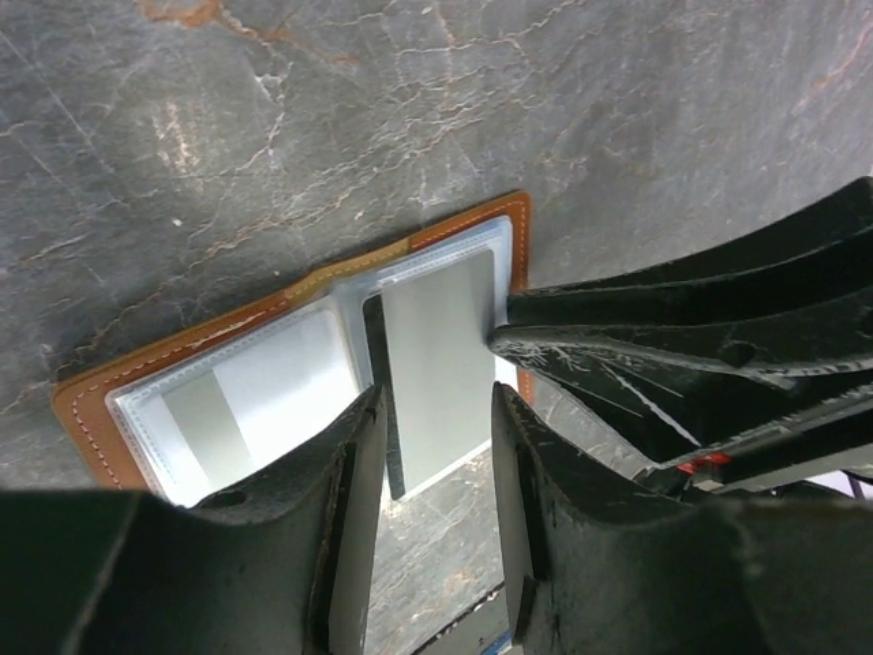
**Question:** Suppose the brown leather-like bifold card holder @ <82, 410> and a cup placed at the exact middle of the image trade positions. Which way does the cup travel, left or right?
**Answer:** left

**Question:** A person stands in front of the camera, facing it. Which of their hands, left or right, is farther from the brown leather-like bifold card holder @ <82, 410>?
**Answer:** left

